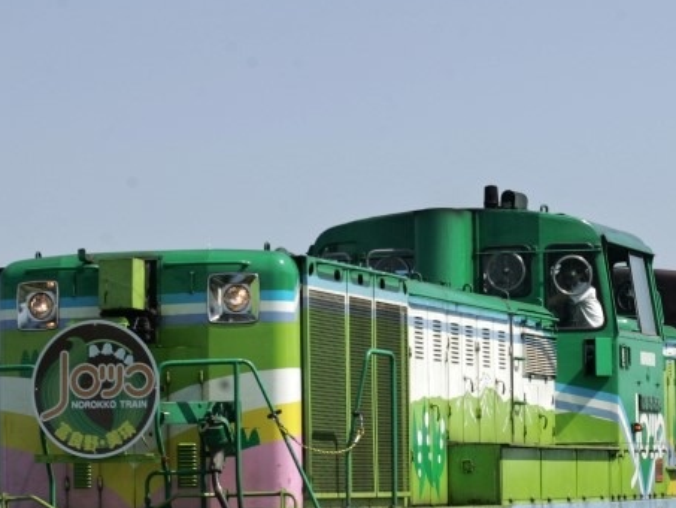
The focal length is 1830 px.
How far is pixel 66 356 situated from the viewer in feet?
43.7

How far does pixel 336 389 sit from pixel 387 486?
42.6 inches

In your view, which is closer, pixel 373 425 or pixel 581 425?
pixel 373 425

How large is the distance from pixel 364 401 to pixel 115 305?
2083 mm

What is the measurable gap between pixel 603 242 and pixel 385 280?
341 cm

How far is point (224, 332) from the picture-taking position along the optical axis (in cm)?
1318

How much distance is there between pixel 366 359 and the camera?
46.0ft

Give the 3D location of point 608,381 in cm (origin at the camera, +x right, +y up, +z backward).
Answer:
(256, -121, -1722)

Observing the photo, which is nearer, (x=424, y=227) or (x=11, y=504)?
(x=11, y=504)

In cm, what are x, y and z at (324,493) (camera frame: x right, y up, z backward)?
(-10, -175, -1338)

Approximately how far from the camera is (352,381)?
13894mm

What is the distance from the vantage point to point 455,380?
1552 centimetres

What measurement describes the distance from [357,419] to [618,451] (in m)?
4.30

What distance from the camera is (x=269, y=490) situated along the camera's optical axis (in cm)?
1286

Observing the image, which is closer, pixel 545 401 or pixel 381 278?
pixel 381 278

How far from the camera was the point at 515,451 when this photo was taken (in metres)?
15.2

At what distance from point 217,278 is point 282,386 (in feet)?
3.00

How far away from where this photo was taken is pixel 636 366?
17.8 metres

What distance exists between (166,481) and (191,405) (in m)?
0.59

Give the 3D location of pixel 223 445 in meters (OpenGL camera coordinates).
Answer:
(-0.80, -1.34, -12.91)

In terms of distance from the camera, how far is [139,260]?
13.3 m
